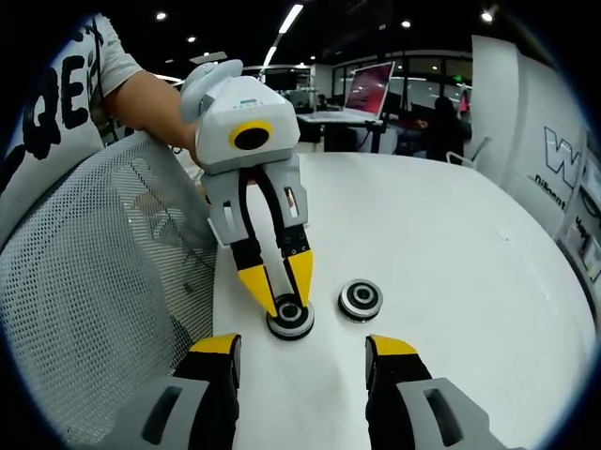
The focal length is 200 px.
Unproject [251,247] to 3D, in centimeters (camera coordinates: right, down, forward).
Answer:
(-4.0, 0.6, 15.0)

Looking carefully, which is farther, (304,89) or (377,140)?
(304,89)

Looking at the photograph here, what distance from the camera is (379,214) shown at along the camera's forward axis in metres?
0.32

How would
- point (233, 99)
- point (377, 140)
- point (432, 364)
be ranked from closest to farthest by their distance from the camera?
1. point (233, 99)
2. point (432, 364)
3. point (377, 140)

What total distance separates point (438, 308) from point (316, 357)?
0.481 ft

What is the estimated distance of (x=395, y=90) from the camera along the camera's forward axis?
2819 millimetres

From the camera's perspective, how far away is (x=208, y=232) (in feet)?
0.85

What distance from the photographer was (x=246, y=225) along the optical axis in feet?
0.51

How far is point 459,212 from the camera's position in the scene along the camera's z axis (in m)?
0.35

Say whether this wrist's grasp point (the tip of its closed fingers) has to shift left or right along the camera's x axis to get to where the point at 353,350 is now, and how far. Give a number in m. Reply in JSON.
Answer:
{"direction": "right", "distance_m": 0.041}

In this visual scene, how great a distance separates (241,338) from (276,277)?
3.13 inches

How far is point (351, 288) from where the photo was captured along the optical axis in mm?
184

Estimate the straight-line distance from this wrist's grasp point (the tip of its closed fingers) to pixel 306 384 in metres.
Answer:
0.06

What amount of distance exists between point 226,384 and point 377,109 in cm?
73.7

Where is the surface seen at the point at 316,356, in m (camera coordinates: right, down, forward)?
(0.012, 0.100, 0.148)

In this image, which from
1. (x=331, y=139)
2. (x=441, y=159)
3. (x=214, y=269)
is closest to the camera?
(x=214, y=269)

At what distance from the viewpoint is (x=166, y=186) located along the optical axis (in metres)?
0.20

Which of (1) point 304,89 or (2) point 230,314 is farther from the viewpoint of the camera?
(1) point 304,89

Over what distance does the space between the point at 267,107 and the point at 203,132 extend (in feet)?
0.14

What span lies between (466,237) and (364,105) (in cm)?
60.1

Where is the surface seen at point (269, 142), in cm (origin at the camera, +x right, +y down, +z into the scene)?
(-2.2, -6.8, 12.4)

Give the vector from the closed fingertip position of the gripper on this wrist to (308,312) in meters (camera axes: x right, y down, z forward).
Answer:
(0.001, 0.001, 0.038)

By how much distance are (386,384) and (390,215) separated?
0.30m

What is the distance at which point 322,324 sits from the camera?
0.17 metres

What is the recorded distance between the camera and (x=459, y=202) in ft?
1.27

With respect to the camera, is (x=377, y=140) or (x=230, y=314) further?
(x=377, y=140)

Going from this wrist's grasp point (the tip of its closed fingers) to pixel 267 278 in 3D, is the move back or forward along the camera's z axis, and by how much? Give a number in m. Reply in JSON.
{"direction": "forward", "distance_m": 0.027}
